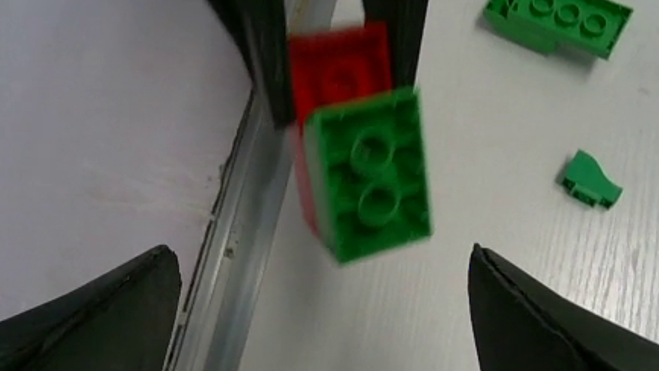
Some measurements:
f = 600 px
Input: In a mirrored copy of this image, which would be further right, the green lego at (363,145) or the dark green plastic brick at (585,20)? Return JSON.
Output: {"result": "the green lego"}
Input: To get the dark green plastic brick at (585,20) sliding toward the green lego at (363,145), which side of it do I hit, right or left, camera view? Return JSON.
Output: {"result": "right"}
